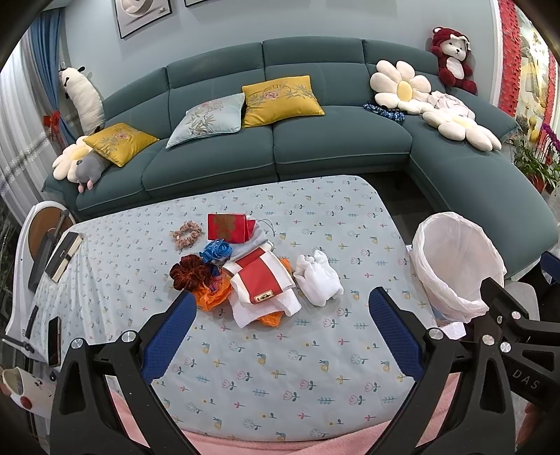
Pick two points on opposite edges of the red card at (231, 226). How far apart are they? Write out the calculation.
Real span ≈ 5.4 cm
Edges: (231, 214), (231, 242)
Span in the image = 242 - 214 = 28 px
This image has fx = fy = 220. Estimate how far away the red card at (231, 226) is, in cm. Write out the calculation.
Depth = focal length * real span / span in the image = 220 * 5.4 / 28 = 42.4 cm
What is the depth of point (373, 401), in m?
0.218
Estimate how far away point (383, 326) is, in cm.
9.3
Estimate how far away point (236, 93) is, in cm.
118.5
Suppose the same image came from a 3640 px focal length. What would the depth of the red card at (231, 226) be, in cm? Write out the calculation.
Depth = focal length * real span / span in the image = 3640 * 5.4 / 28 = 702.0 cm
